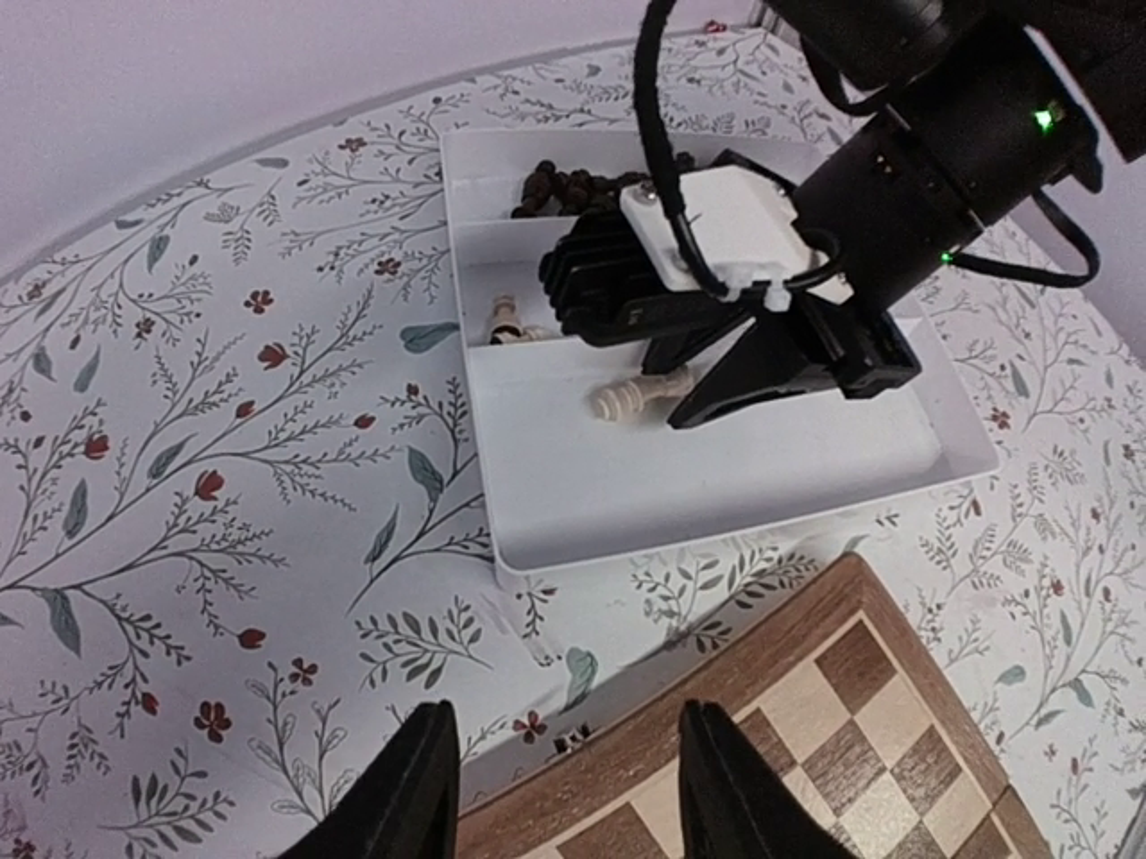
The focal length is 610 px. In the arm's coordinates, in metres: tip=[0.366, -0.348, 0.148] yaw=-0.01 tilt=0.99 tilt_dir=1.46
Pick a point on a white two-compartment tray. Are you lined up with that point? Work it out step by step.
White two-compartment tray: pixel (582, 487)
Going straight down, the gripper lands at: (517, 740)
Offset right in the image ≈ 0.026 m
Offset up in the image ≈ 0.110 m
Image right, in the arm's axes = (cos(yaw), sin(yaw)) = (cos(-0.01), sin(-0.01)) = (1.000, -0.010)
Image up, in the arm's axes = (-sin(yaw), cos(yaw)) = (0.010, 1.000)
Move = offset right × image right + offset up × image up = 0.026 × (1.000, -0.010) + 0.110 × (0.010, 1.000) = (0.027, 0.110) m
Target = tip + move = (0.366, -0.348) + (0.027, 0.110) = (0.393, -0.238) m
Distance to move = √(0.027² + 0.110²) = 0.113 m
Lined up (within 0.02 m)? 0.113 ≥ 0.02, so no
